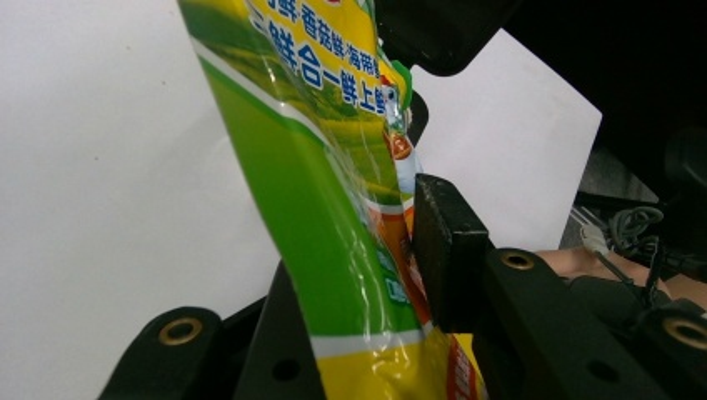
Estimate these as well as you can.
How far apart are point (20, 85) and point (472, 200) in real space, point to point? Use cm.
32.9
Give an estimate of the distance between point (80, 379) and point (184, 54). Use cm.
21.8
Give me the direct distance from point (574, 110) to point (72, 165). Use cm.
47.5
So which is further, point (112, 117) or point (80, 379)?
point (112, 117)
Compared with point (72, 165), is point (184, 54) farther from the camera? Return a boolean.
true
camera to point (20, 85) distance pls
Use cm.
22.0
